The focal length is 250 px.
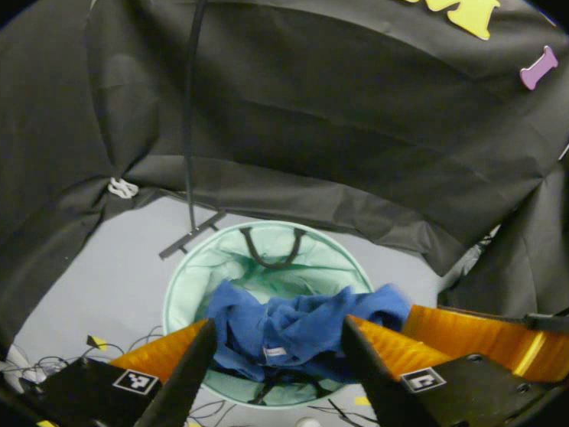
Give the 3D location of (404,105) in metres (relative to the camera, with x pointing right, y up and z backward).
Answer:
(0.287, 0.295, -0.480)

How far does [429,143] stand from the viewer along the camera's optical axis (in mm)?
543

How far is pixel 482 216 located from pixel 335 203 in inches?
20.93

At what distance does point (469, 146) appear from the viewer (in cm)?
51.0

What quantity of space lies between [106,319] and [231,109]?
2.373ft

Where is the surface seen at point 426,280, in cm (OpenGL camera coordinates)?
(56.5, -29.7, -82.1)

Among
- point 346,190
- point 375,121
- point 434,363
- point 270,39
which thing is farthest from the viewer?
point 346,190

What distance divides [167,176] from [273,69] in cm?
50.3

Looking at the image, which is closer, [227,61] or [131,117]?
[227,61]

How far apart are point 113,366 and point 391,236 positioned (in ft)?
2.798

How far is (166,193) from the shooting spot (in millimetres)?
771

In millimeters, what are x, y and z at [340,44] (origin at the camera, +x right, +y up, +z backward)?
(121, 411, -396)

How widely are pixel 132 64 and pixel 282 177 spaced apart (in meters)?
0.593

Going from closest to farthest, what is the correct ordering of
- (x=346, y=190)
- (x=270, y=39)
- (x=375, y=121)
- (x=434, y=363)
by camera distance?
1. (x=434, y=363)
2. (x=270, y=39)
3. (x=375, y=121)
4. (x=346, y=190)

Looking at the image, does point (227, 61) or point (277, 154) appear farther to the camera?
point (277, 154)

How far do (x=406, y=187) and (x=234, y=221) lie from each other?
533 mm

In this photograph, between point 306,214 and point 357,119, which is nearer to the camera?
point 357,119

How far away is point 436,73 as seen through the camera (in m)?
0.394

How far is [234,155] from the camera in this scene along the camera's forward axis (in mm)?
663

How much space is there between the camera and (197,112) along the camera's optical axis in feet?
1.853

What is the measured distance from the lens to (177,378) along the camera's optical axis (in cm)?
7.9

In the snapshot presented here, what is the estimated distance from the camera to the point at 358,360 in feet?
0.372

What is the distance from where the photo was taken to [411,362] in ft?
0.277
